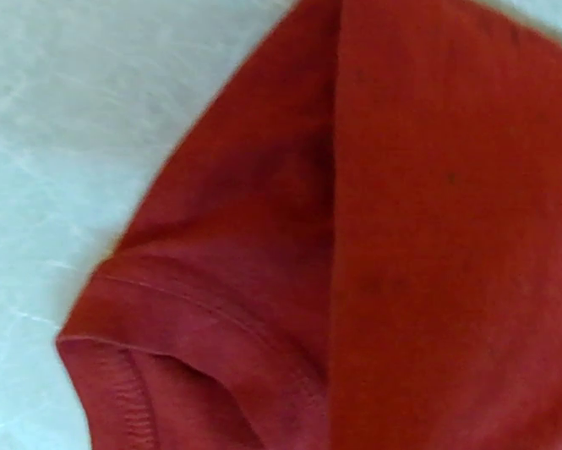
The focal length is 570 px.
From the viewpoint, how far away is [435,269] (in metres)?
0.147

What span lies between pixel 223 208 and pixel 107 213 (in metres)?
0.039

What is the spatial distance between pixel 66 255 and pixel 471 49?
0.460 ft

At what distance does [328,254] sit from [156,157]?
2.37 inches

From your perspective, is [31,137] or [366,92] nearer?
[366,92]

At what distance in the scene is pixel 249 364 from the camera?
17.1cm

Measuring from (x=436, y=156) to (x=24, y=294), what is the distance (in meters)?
0.139

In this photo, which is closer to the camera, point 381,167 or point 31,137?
point 381,167

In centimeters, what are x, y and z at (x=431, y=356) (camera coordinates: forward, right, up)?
(14.5, 4.0, -3.5)

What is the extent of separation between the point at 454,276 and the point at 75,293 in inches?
4.64

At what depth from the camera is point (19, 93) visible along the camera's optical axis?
0.569 feet

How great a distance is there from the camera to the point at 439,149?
0.149 metres

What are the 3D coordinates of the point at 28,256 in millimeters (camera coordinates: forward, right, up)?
(176, -86, -10)

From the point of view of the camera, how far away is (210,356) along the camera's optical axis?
0.170m

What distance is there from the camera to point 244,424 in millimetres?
173

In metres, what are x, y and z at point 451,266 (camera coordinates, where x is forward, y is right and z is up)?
(0.147, 0.046, -0.011)

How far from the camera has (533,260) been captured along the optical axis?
0.485 ft

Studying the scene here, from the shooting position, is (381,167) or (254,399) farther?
(254,399)

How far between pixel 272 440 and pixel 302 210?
73mm

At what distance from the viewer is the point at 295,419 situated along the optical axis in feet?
0.561

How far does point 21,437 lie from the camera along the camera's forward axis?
18.2 cm
